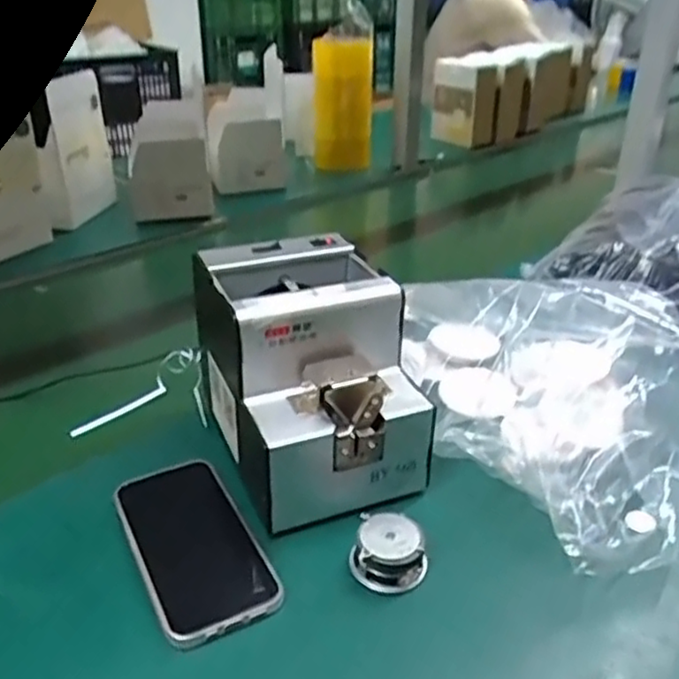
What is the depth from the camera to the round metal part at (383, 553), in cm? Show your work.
Opposite edges: (388, 511), (388, 594)
Real span across the line of sight ~ 5.4 cm
Span in pixels = 594 - 511 = 83 px
Focal length ~ 690 px
Distance from the camera = focal length * real span / span in pixels = 690 * 5.4 / 83 = 44.9 cm
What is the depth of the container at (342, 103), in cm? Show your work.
Opposite edges: (342, 38), (342, 171)
Real span across the line of sight ~ 23.8 cm
Span in pixels = 171 - 38 = 133 px
Distance from the camera = focal length * real span / span in pixels = 690 * 23.8 / 133 = 123.5 cm
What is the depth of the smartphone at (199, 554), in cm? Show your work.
Opposite edges: (163, 469), (232, 630)
Real span across the line of sight ~ 11.8 cm
Span in pixels = sqrt((232 - 163)**2 + (630 - 469)**2) = 175 px
Distance from the camera = focal length * real span / span in pixels = 690 * 11.8 / 175 = 46.5 cm
